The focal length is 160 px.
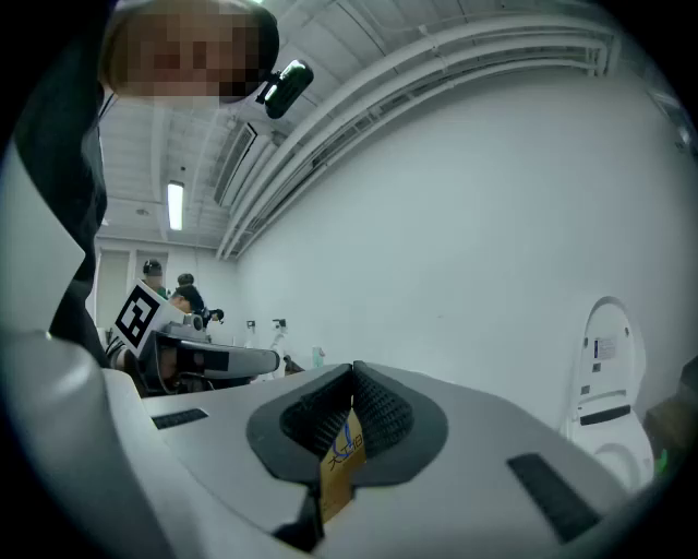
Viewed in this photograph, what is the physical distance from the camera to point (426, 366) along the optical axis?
0.929 meters

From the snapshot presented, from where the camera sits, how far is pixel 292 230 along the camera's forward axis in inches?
83.53

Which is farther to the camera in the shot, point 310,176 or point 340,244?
point 310,176

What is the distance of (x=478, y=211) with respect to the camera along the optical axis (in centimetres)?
79.9

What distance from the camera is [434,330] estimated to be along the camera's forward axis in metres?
0.928

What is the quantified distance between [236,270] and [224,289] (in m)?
0.618

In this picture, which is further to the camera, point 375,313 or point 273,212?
point 273,212

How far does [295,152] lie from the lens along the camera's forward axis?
152.5 cm

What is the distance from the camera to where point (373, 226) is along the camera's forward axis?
1284mm

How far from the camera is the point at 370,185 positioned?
1331 millimetres

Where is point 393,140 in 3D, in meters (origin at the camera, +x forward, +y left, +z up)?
(1.199, -0.375, 1.256)

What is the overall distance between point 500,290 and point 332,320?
1.302 m

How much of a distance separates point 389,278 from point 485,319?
2.154 ft

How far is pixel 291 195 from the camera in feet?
6.720

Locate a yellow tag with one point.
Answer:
(340, 464)

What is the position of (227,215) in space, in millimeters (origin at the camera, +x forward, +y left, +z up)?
(2726, 2460, 1297)

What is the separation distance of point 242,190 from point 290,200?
27.30 inches

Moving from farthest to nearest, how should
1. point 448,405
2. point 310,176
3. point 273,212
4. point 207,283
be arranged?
1. point 207,283
2. point 273,212
3. point 310,176
4. point 448,405
